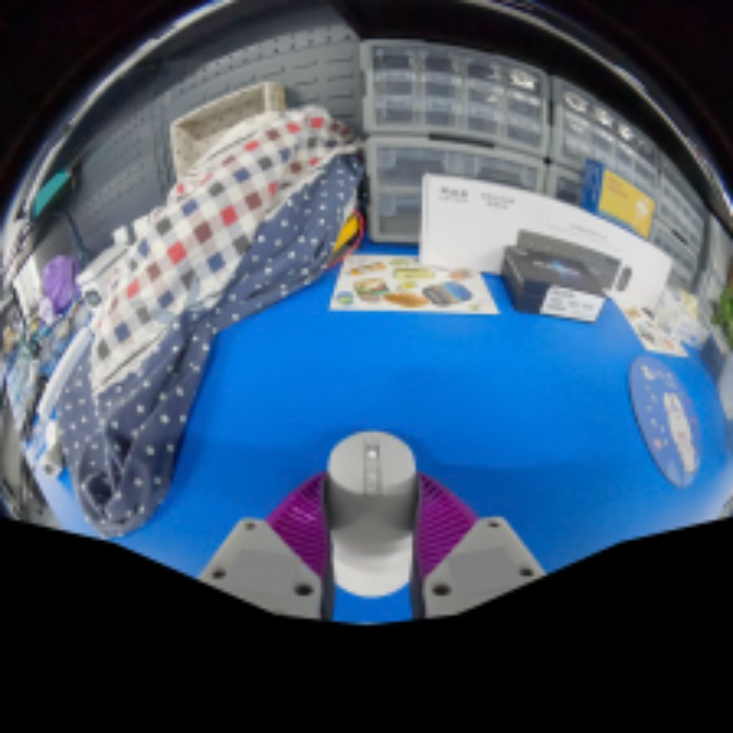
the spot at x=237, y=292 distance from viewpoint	31.3 cm
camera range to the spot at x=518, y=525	16.4 cm
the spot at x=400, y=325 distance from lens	31.5 cm
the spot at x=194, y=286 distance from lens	27.0 cm
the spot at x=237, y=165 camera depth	25.1 cm
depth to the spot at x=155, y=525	16.1 cm
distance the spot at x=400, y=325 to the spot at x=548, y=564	27.9 cm
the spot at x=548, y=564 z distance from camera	13.6 cm
